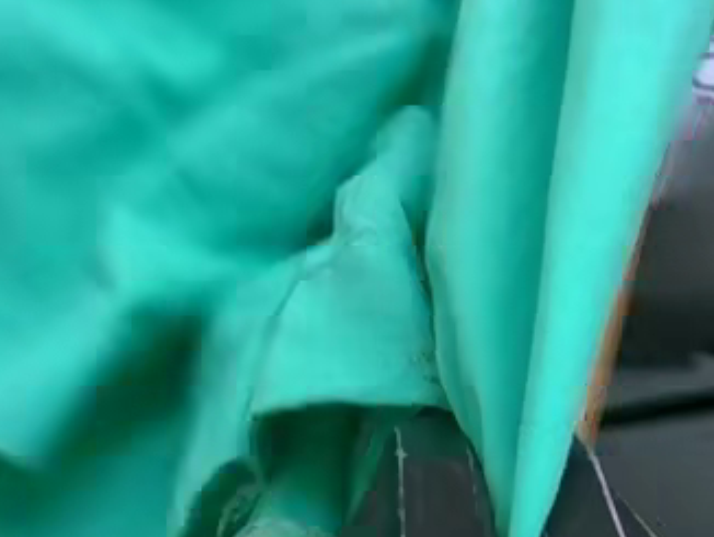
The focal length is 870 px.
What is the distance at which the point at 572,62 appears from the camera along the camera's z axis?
75mm

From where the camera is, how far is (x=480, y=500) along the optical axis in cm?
7.0

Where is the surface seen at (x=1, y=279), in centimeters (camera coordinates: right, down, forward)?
(-6.3, 0.2, 15.4)

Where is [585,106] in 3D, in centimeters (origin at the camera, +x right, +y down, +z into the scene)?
(1.9, -1.4, 7.3)

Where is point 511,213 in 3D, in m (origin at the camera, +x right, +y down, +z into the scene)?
(0.014, -0.005, 0.080)

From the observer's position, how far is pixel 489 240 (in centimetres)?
8.0

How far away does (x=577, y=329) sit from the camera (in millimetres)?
70

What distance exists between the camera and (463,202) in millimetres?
83

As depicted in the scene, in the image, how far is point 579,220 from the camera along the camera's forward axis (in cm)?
7.2

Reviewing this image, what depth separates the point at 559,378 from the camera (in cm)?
7.0

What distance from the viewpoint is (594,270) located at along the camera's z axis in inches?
2.80

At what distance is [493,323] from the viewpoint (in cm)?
7.7
